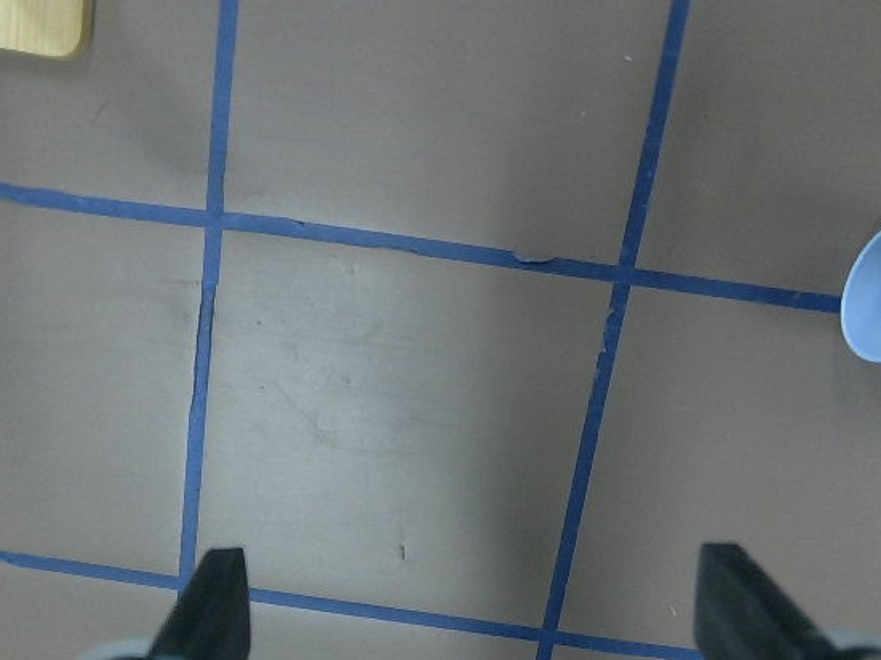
In the gripper frame, how far must I translate up or down so I'm aligned with the cup in centimeters? Round it. Number only. Positive means down. -3
Along the gripper's forward direction, how far do the fingertips have left to the cup in centimeters? Round it. Number only. 28
Which side would I find the cup on relative to my fingers, left or right? right
